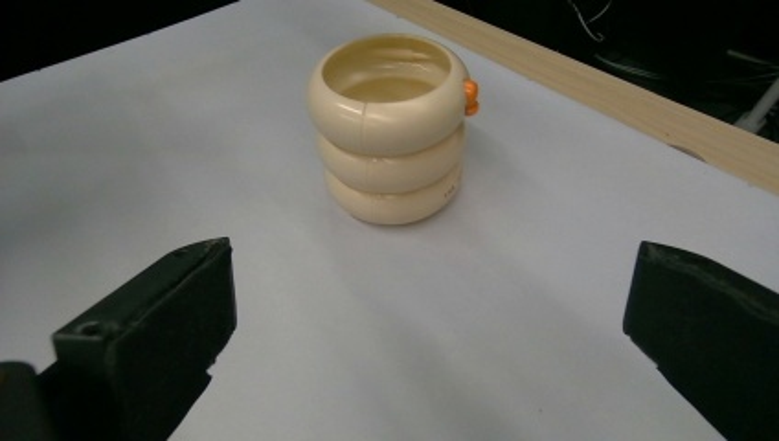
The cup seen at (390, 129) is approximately 10.0 centimetres in width.
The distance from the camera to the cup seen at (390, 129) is 21.9 centimetres.
